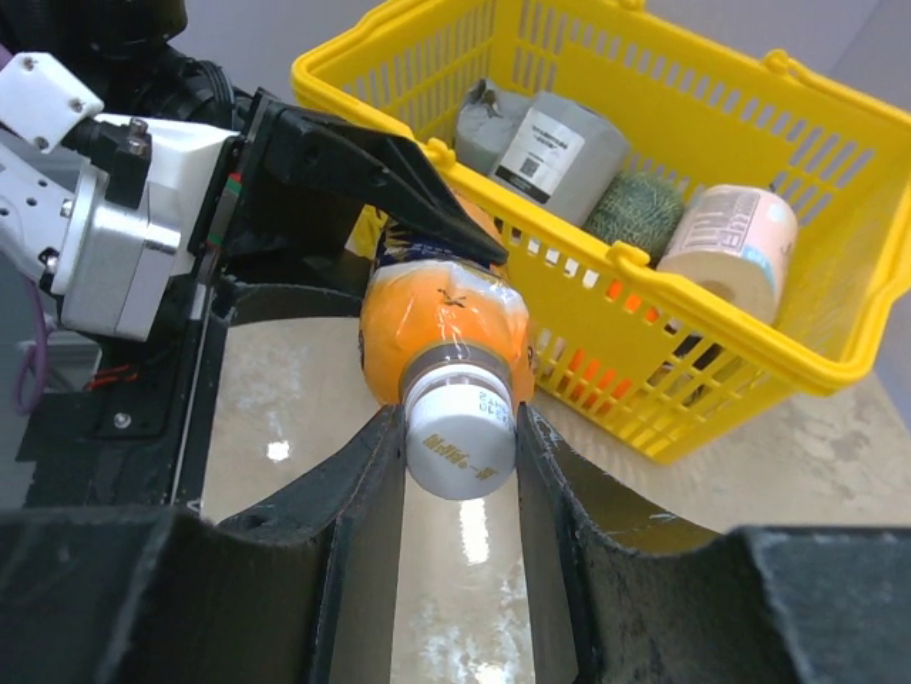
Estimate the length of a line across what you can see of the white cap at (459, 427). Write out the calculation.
Physical span ≈ 3.6 cm
Edge pixels: (458, 364), (461, 499)
Apparent span = √((461 − 458)² + (499 − 364)²) = 135 px
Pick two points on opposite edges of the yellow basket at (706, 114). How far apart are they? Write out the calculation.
Physical span ≈ 42.7 cm
Edge pixels: (316, 49), (880, 338)
Apparent span = √((880 − 316)² + (338 − 49)²) = 634 px
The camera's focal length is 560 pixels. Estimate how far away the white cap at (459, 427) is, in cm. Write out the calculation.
Depth = focal length × physical span ÷ apparent span = 560 × 3.6 ÷ 135 = 14.9 cm
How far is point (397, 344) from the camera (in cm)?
17.4
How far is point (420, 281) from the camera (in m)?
0.182
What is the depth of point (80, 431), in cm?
48.8
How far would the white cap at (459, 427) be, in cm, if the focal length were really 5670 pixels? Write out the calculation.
Depth = focal length × physical span ÷ apparent span = 5670 × 3.6 ÷ 135 = 151.2 cm
